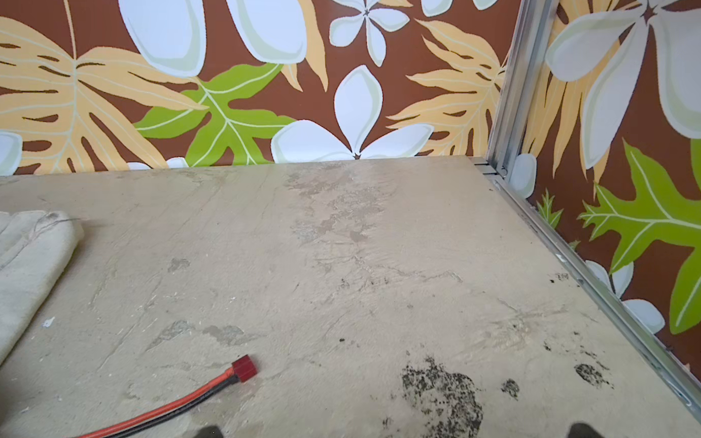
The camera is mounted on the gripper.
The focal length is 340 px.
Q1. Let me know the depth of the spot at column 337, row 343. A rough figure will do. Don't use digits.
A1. twenty-four centimetres

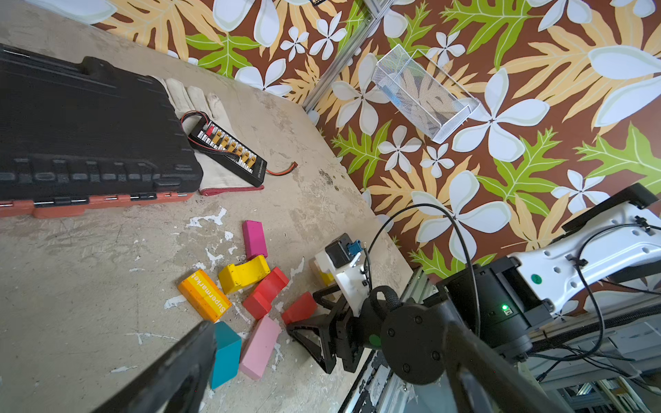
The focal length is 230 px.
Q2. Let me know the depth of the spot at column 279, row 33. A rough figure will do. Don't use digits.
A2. sixty-five centimetres

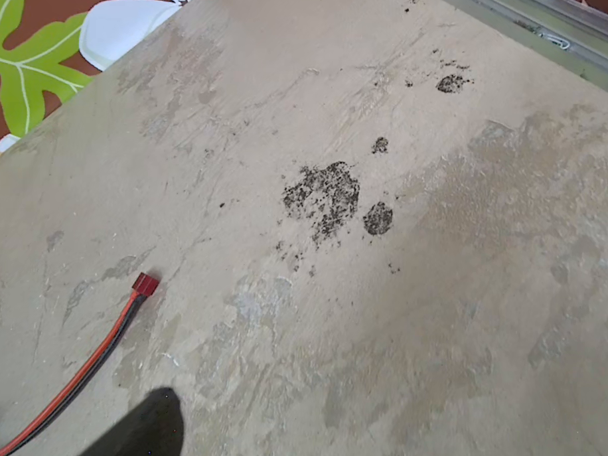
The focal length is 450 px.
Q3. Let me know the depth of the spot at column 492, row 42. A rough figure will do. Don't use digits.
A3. twenty-six centimetres

